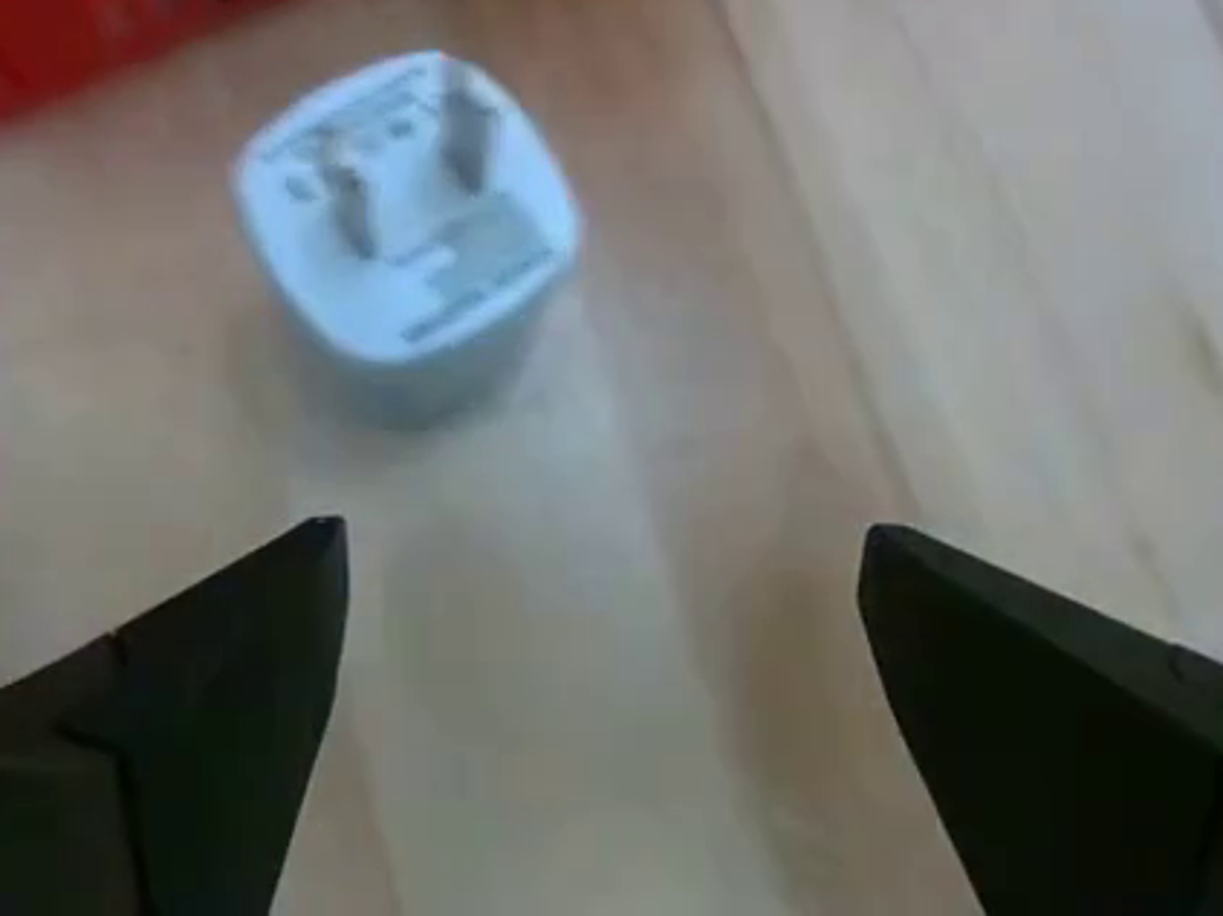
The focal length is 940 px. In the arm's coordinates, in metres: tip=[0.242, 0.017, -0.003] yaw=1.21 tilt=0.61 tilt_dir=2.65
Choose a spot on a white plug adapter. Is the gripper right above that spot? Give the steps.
White plug adapter: pixel (412, 229)
Where the gripper would land: (590, 569)
Error right in the picture ≈ -0.023 m
Error up in the picture ≈ 0.030 m
Picture right, in the arm's axes = (cos(yaw), sin(yaw)) = (cos(1.21), sin(1.21)) = (0.353, 0.936)
Picture up, in the arm's axes = (-sin(yaw), cos(yaw)) = (-0.936, 0.353)
Move = error right × picture right + error up × picture up = -0.023 × (0.353, 0.936) + 0.030 × (-0.936, 0.353) = (-0.036, -0.011) m
Goal = tip + move = (0.242, 0.017) + (-0.036, -0.011) = (0.206, 0.006) m
Distance to move = √((-0.036)² + (-0.011)²) = 0.038 m
Lined up (within 0.02 m)? 0.038 ≥ 0.02, so no
